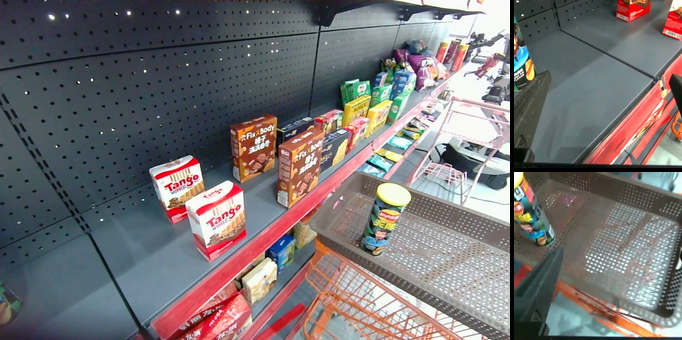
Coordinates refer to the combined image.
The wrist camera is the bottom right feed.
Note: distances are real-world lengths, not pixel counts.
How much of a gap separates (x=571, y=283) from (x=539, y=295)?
0.809 feet

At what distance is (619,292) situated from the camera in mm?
369

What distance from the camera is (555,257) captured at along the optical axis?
104 mm

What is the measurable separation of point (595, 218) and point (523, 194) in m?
0.22

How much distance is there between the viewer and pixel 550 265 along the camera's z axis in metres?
0.10

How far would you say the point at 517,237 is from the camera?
437 mm

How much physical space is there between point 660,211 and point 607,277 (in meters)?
0.26

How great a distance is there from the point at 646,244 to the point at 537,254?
0.30m

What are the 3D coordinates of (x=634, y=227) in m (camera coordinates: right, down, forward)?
(0.108, -0.085, 0.444)

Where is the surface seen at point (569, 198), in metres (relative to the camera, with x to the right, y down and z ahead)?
(-0.089, -0.182, 0.489)

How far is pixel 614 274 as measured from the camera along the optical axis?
38.9cm

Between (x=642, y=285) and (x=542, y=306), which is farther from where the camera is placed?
(x=642, y=285)

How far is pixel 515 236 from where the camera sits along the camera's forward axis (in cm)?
43.8

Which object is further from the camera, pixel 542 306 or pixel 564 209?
pixel 564 209

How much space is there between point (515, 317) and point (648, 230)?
429mm

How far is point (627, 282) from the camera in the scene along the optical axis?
14.97 inches

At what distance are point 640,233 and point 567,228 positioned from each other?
212 mm

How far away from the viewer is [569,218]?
0.46m

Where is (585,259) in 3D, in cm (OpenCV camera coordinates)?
(-3.0, 0.8, 40.9)

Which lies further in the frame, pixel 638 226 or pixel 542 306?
pixel 638 226

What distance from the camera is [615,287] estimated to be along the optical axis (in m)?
0.38
